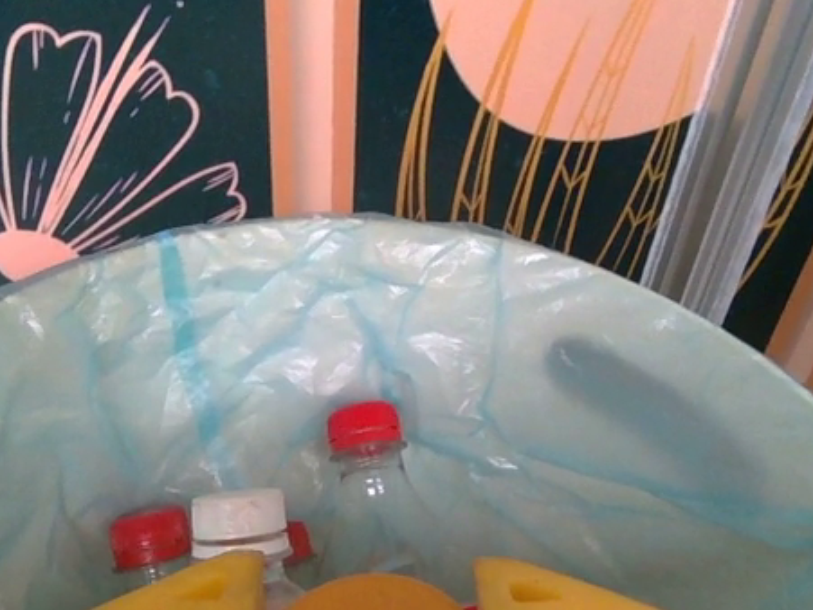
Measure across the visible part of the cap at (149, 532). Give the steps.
True span ≈ 1.8 cm
Opposite edges: (145, 512), (155, 561)
Span in the image = sqrt((155 - 145)^2 + (561 - 512)^2) = 50 px
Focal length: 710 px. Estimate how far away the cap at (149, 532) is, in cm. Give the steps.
Distance = focal length * true span / span in the image = 710 * 1.8 / 50 = 25.6 cm
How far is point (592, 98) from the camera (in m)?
0.385
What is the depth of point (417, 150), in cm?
36.9
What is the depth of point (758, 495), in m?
0.200
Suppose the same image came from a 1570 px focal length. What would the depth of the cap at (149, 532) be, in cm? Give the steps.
Distance = focal length * true span / span in the image = 1570 * 1.8 / 50 = 56.5 cm
